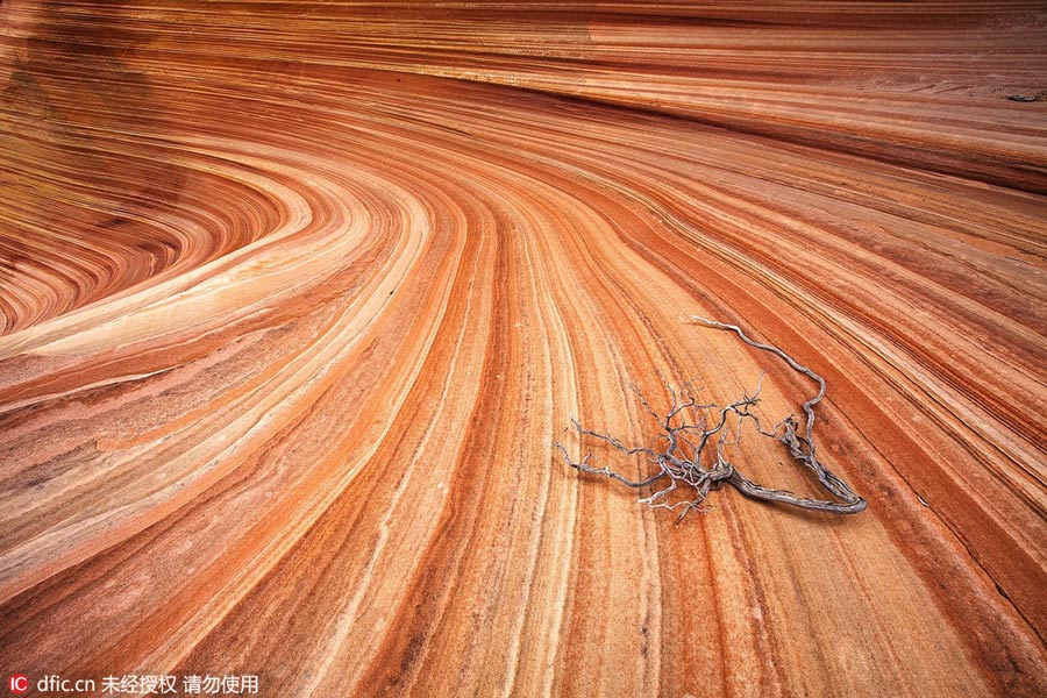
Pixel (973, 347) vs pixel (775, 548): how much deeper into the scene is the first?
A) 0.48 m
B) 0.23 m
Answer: A) 0.48 m
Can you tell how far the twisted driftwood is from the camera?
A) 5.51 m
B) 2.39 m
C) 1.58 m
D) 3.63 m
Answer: C) 1.58 m
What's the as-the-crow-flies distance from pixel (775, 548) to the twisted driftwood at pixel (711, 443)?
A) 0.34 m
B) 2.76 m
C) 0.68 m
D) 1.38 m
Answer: A) 0.34 m
